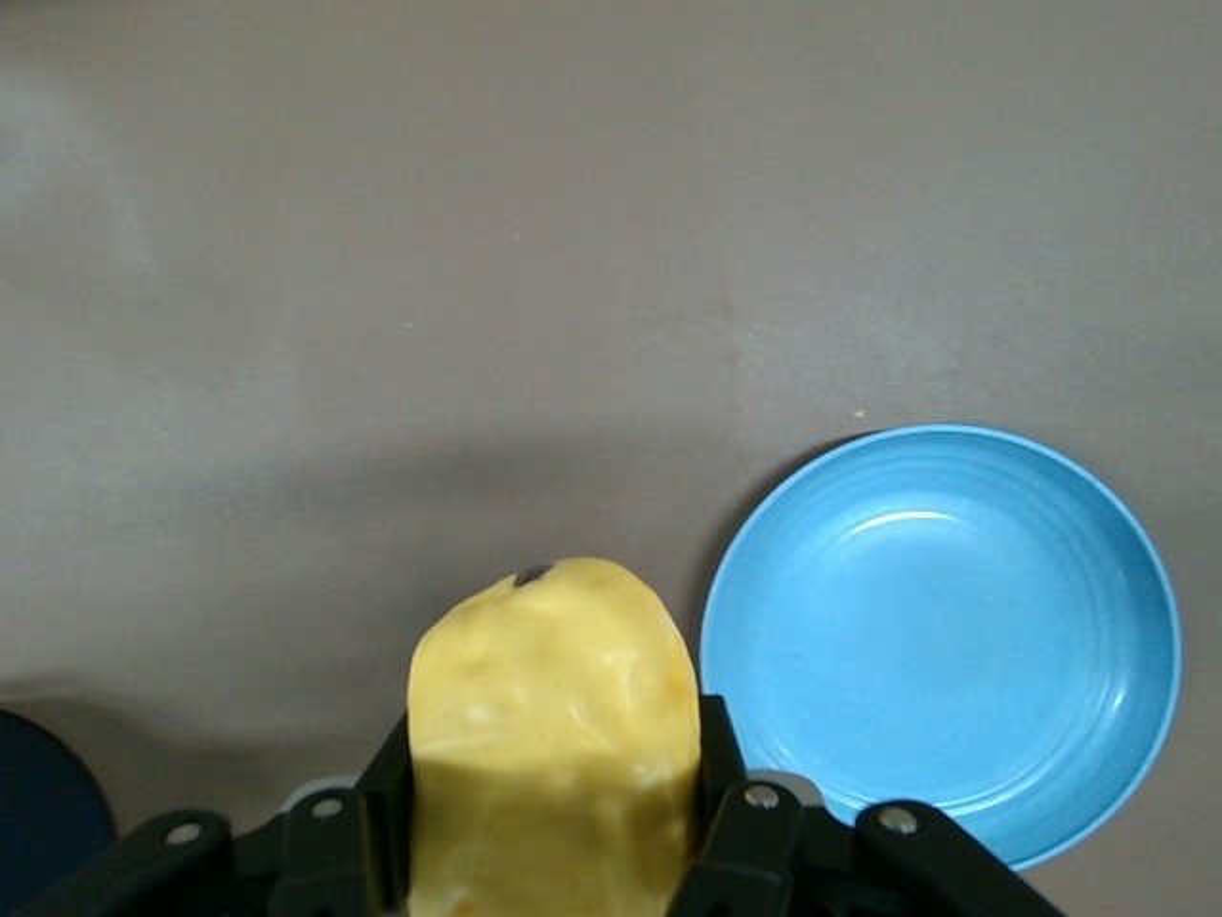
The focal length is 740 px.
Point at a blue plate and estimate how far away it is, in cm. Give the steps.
Pixel: (944, 625)
Edge pixels: (718, 572), (1175, 694)
Span in the image = sqrt((1175 - 718)^2 + (694 - 572)^2) = 473 px
True span ≈ 19.5 cm
Distance = focal length * true span / span in the image = 740 * 19.5 / 473 = 30.5 cm
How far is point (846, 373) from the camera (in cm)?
32.8
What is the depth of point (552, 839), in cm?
12.2
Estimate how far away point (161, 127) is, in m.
0.344
